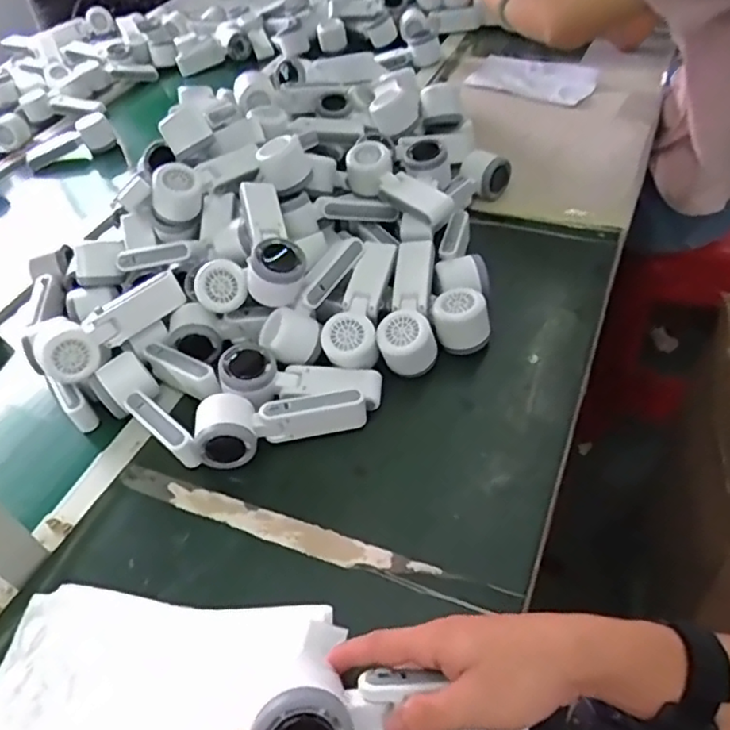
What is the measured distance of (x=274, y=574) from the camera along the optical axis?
54.0cm

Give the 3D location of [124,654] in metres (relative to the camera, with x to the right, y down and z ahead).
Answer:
(-0.176, 0.213, 0.461)

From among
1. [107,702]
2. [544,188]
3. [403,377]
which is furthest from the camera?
[544,188]

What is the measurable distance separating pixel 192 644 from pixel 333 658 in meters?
0.137

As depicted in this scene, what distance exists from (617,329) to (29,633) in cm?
116.0

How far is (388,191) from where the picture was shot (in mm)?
788

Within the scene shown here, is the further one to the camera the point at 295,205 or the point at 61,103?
the point at 61,103

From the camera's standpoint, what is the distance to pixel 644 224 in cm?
106.6

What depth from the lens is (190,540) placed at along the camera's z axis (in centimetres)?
57.3

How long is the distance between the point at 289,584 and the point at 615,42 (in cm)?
107.6

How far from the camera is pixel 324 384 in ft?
2.137

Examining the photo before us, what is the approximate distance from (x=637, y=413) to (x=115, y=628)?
123.7 centimetres

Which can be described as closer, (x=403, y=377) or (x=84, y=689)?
(x=84, y=689)

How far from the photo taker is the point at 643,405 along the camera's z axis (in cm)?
138.1

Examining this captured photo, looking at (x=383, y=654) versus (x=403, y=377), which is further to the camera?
(x=403, y=377)

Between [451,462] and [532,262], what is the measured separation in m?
0.329

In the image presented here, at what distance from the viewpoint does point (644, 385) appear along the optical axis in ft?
4.387

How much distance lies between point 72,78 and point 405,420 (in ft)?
3.869

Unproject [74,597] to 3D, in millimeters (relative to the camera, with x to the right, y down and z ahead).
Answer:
(-224, 179, 484)

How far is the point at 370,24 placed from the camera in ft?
4.330

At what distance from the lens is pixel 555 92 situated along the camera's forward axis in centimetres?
110.3

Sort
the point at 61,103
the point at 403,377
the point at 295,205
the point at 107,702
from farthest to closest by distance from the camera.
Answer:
the point at 61,103
the point at 295,205
the point at 403,377
the point at 107,702

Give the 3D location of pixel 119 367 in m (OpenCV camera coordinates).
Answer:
(-0.263, 0.003, 0.671)
